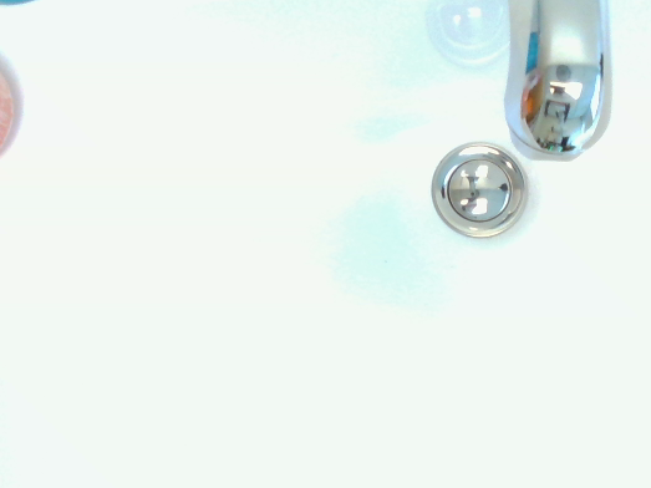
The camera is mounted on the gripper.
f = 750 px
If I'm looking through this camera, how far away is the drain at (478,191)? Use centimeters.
Approximately 47.9 cm.
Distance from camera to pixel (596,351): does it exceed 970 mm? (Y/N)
N.
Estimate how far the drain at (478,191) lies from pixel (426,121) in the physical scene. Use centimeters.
Close to 5.9 cm.
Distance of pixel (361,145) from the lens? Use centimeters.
Roughly 49.8 cm from the viewpoint.
